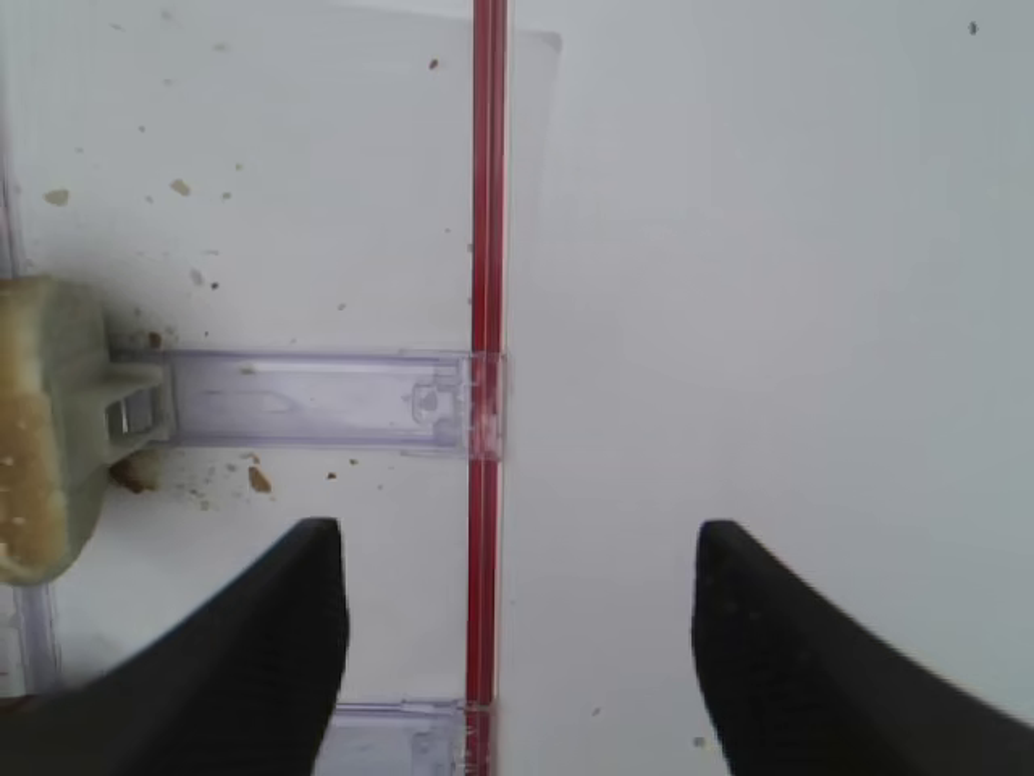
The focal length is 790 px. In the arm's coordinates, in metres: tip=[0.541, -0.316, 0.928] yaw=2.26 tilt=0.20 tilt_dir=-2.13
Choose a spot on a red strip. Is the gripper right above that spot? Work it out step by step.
Red strip: pixel (487, 324)
Going straight down, the gripper lands at: (546, 374)
Offset right in the picture ≈ -0.022 m
Offset up in the picture ≈ 0.018 m
Picture right, in the arm's axes = (cos(yaw), sin(yaw)) = (cos(2.26), sin(2.26)) = (-0.636, 0.772)
Picture up, in the arm's axes = (-sin(yaw), cos(yaw)) = (-0.772, -0.636)
Move = offset right × picture right + offset up × picture up = -0.022 × (-0.636, 0.772) + 0.018 × (-0.772, -0.636) = (0.000, -0.028) m
New position = tip + move = (0.541, -0.316) + (0.000, -0.028) = (0.541, -0.344) m
Length of the move = √(0.000² + (-0.028)²) = 0.028 m
Lined up (within 0.02 m)? 0.028 ≥ 0.02, so no
